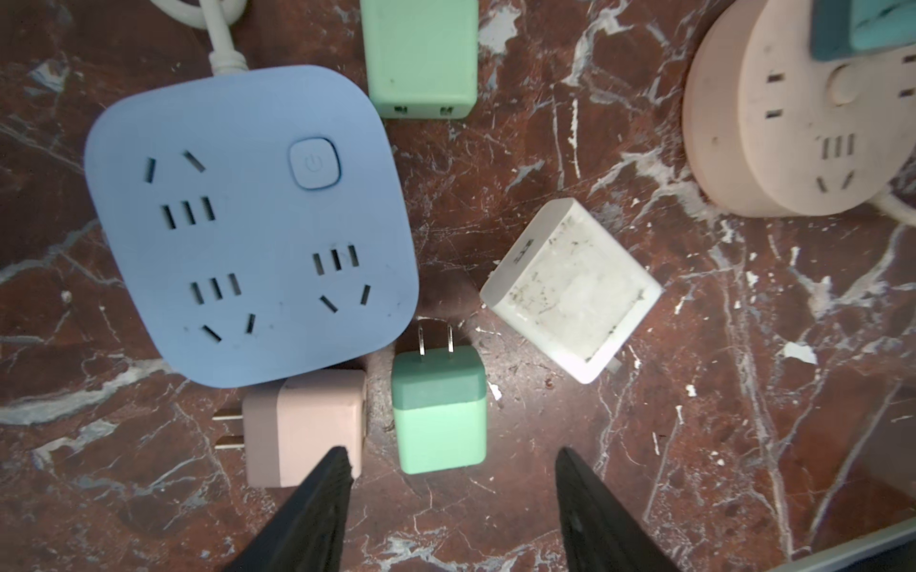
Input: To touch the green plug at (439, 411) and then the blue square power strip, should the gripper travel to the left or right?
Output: left
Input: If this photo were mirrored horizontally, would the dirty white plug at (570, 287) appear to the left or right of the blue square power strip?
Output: left
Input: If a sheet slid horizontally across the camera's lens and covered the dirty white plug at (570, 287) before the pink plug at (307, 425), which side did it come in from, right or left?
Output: right
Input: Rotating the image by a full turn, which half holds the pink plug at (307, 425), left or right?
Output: left
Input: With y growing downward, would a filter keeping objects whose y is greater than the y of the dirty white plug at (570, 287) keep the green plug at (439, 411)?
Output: yes
